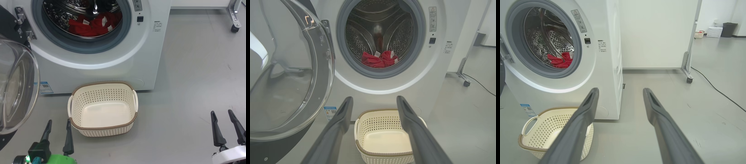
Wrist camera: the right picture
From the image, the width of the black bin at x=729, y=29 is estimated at 0.7 ft.
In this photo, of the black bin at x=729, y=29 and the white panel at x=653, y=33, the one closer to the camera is the white panel.
